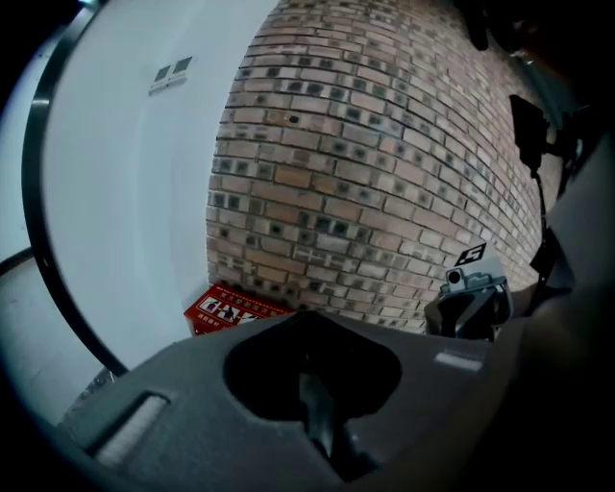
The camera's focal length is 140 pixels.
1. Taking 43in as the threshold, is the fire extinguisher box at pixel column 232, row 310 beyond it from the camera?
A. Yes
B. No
B. No
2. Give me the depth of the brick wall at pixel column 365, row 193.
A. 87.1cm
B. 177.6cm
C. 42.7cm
C. 42.7cm
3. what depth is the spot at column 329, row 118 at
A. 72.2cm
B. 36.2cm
B. 36.2cm
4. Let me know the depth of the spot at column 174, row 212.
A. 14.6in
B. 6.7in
A. 14.6in
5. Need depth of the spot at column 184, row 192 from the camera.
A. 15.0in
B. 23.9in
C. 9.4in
A. 15.0in
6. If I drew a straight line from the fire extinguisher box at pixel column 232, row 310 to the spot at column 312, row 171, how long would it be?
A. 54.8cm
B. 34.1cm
A. 54.8cm
